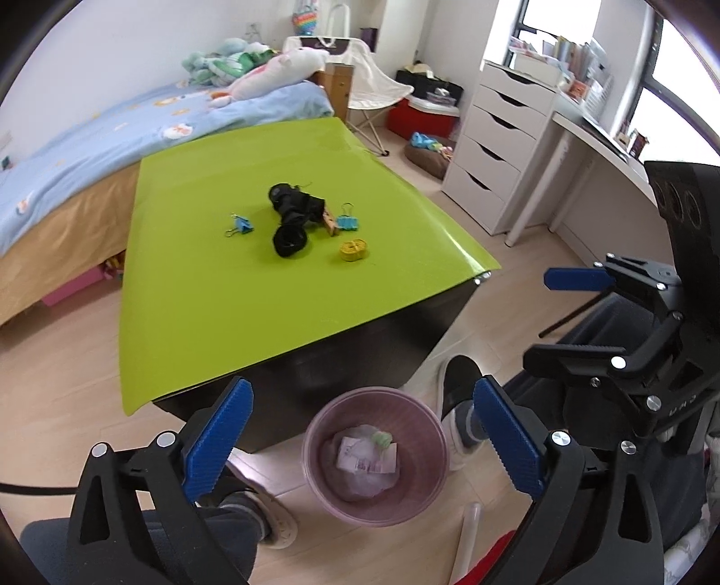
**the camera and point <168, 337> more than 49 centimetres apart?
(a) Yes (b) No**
(b)

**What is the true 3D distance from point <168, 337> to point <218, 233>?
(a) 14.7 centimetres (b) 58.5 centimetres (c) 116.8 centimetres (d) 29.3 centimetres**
(a)

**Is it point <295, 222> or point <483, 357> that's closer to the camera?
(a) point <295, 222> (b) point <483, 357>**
(a)

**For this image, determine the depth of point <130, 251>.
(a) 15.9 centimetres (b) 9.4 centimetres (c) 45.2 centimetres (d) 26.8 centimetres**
(d)

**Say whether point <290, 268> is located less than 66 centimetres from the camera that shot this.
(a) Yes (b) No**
(a)

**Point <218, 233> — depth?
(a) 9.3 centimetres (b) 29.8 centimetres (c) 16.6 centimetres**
(b)

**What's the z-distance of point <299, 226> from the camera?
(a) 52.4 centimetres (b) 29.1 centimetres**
(b)

